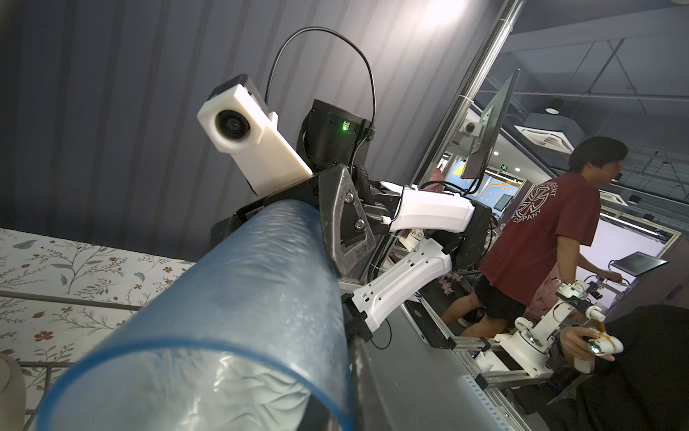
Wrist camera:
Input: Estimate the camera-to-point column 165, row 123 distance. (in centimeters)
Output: 48.3 centimeters
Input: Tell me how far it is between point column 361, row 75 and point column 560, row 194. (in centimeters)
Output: 127.5 centimeters
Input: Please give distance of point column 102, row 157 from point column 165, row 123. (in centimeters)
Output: 13.4 centimeters
